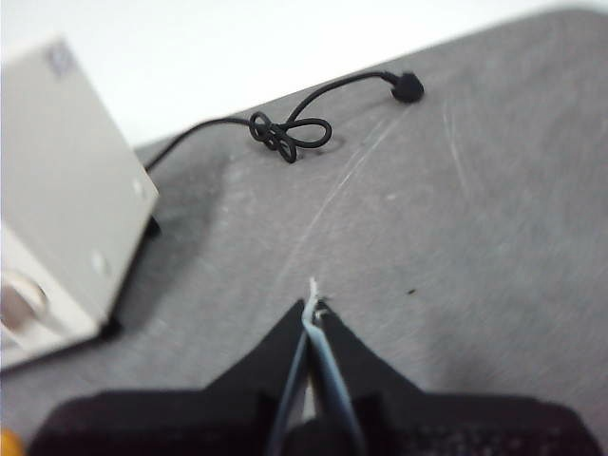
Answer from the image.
Looking through the camera, the point at x=43, y=17 is about 25.5 inches away.
The camera is separated from the point at x=273, y=401 by 2.7 inches.
Seen from the camera, the point at x=162, y=314 lies at a depth of 13.7 inches.
The straight-line distance between the point at x=162, y=314 and the point at x=411, y=172 is 9.9 inches.
Comparing how far the point at x=586, y=408 and the point at x=411, y=172 are from the camera, the farther is the point at x=411, y=172.
The point at x=136, y=111 appears at a camera distance of 29.1 inches.
The distance between the lens and the point at x=508, y=34 is 23.8 inches.
